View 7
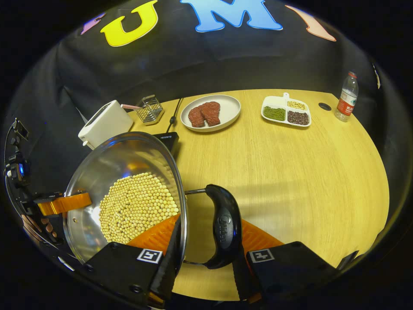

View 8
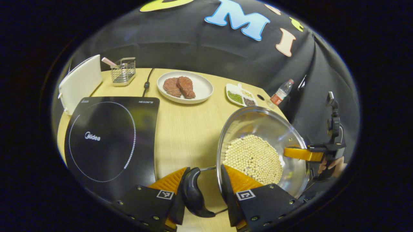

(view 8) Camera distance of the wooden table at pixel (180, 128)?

26.8 centimeters.

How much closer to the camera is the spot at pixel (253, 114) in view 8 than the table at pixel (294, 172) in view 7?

3.5 centimeters.

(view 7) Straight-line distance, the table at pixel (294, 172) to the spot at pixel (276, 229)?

14.1 centimeters.

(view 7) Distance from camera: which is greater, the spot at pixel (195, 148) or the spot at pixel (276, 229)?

The spot at pixel (195, 148).

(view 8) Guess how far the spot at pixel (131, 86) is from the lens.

31.1 centimeters.

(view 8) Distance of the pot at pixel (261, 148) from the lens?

23.4 centimeters.

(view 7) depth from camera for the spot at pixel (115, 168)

21.5 centimeters.

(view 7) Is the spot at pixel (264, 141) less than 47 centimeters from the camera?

Yes.

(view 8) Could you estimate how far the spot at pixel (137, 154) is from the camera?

13.1 centimeters.

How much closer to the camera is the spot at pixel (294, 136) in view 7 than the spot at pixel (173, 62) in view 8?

14.7 centimeters.

